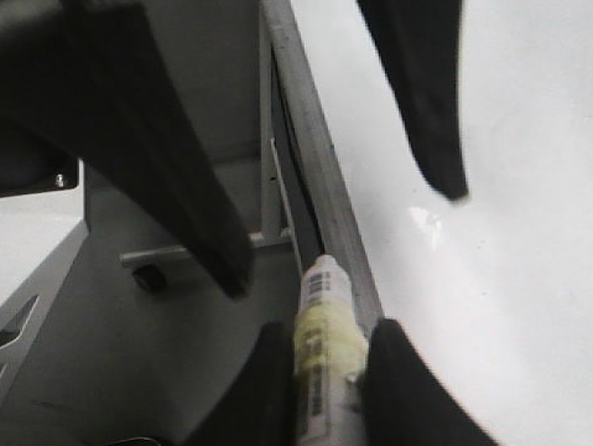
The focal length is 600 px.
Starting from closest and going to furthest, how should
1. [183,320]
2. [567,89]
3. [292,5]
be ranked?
[567,89] → [292,5] → [183,320]

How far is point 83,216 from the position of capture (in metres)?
0.444

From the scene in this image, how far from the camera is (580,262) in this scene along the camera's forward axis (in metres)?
0.230

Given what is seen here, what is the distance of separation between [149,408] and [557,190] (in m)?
0.985

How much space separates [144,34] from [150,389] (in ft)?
3.582

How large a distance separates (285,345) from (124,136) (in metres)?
0.045

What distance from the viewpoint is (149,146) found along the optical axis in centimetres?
10.7

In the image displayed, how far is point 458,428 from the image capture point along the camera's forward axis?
0.077 metres

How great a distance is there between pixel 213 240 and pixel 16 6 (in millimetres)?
53

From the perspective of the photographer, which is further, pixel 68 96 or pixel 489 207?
pixel 489 207

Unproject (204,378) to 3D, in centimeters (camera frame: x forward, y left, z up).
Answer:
(112.7, 16.5, -28.1)

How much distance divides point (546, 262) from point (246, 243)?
152 mm

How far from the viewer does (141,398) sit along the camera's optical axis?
110.9 cm

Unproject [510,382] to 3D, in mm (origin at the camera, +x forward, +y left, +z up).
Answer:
(230, -82, -61)

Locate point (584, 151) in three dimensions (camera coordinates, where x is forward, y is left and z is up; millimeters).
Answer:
(247, -121, 30)

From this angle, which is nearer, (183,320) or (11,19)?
(11,19)

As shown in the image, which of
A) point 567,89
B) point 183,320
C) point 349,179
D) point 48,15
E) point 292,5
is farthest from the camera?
point 183,320

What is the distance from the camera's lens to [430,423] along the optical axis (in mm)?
79

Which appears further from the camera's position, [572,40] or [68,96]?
[572,40]

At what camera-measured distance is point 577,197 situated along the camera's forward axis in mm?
241

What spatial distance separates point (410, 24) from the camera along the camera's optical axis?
0.110 metres

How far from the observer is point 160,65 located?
10.7 centimetres
